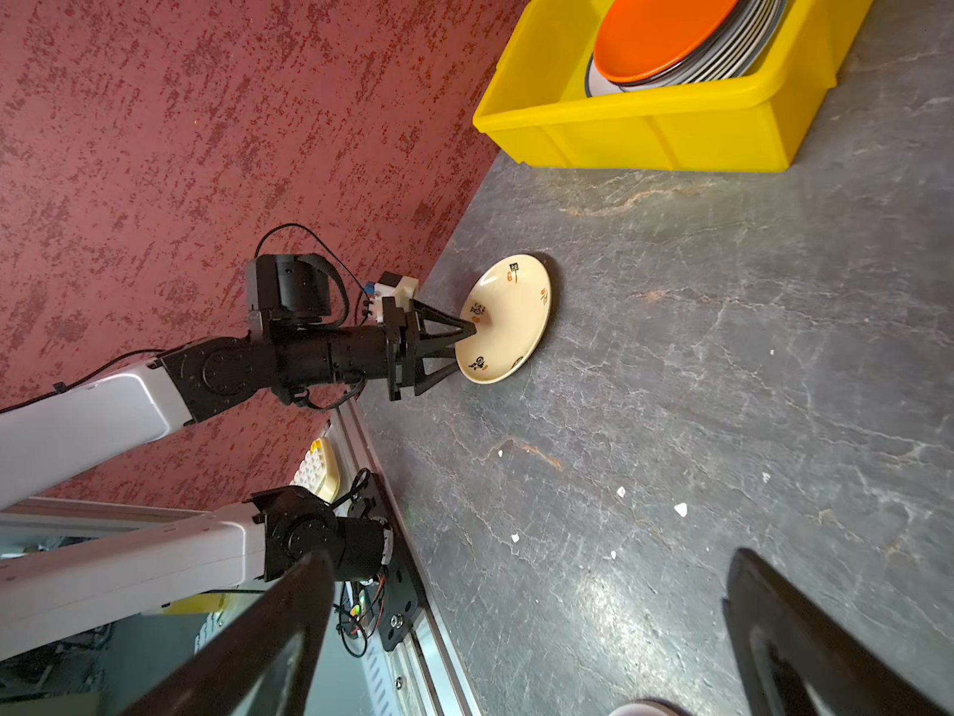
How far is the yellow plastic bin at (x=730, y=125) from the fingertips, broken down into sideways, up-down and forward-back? Right by 0.16 meters, up by 0.09 meters, forward by 0.27 meters
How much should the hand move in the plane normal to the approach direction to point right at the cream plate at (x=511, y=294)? Left by 0.01 meters, down by 0.08 meters
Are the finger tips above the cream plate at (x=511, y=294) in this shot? No
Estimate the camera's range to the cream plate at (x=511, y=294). 0.48 meters
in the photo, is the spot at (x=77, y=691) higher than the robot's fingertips No
